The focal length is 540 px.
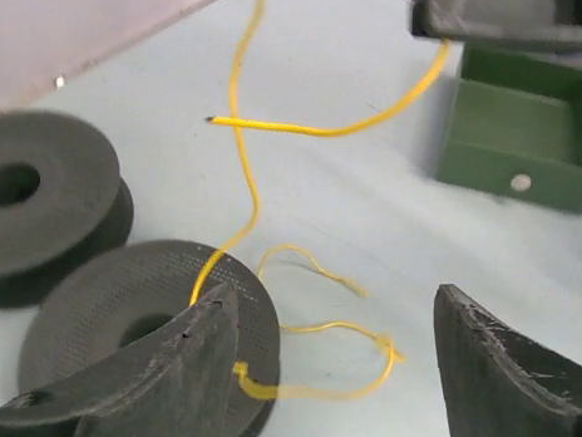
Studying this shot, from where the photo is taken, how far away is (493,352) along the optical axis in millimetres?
91

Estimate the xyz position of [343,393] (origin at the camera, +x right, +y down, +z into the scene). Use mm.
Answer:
(47, 157, 478)

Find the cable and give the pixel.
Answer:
(245,166)

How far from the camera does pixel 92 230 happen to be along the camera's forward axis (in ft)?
1.639

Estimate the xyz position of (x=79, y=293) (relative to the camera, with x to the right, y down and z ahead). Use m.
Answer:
(-0.172, 0.062, 0.460)

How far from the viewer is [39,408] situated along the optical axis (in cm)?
6.5

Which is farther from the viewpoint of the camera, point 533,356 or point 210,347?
point 210,347

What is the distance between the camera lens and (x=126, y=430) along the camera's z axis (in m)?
0.071

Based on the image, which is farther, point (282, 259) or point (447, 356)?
point (282, 259)

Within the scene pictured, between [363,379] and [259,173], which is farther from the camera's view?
[259,173]

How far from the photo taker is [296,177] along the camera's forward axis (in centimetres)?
62.4

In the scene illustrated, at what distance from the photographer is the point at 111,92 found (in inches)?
27.70

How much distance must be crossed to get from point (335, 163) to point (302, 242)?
0.119 m

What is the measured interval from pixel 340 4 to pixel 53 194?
527mm

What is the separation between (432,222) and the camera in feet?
1.933

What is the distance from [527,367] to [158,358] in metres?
0.061

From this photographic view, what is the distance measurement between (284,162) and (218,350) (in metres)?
0.525

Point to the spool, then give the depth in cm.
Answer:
(121,315), 45.0 cm

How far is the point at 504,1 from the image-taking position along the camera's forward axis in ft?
0.608
